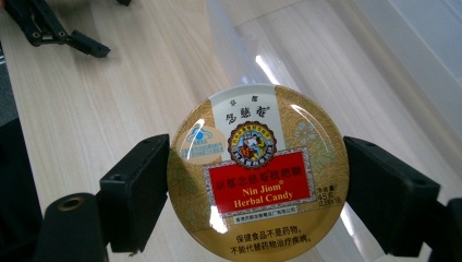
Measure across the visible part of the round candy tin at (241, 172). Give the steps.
Actual span ~ 6.0 cm
Opposite edges: (168, 172), (348, 172)
Span in pixels = 348 - 168 = 180 px
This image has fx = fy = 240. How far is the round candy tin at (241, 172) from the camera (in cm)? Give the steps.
Depth = focal length * actual span / span in pixels = 240 * 6.0 / 180 = 8.0 cm
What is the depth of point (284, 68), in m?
0.291
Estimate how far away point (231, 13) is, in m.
0.316
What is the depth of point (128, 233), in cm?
6.5
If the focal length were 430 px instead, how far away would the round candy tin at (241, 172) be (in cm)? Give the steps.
Depth = focal length * actual span / span in pixels = 430 * 6.0 / 180 = 14.3 cm
